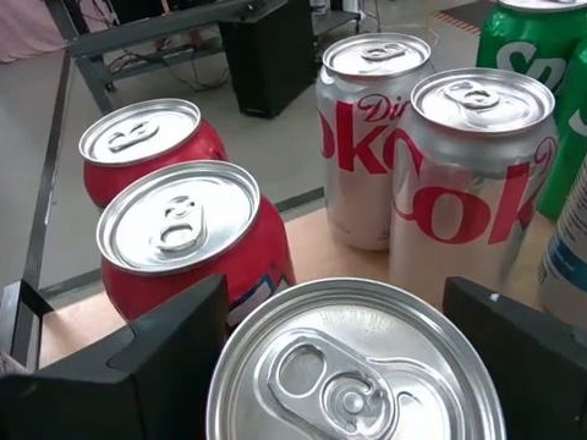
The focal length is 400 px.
- Pixel (374,215) further away than pixel (443,270)? Write 1 for yes and 0 for no.
- 1
- Please compare pixel (390,133) and pixel (29,183) and say which is nearer to the camera. Tell me briefly.
- Pixel (390,133) is nearer.
- hey which is further back, pixel (285,137) or pixel (363,142)
Tell me briefly.
- That's pixel (285,137).
- Pixel (486,254) — depth? Tell me briefly.
- It's roughly 0.173 metres from the lens.
- Estimate how far pixel (443,270) lies from pixel (390,133) in the physical scene. Tell me briefly.
- Around 0.071 metres.
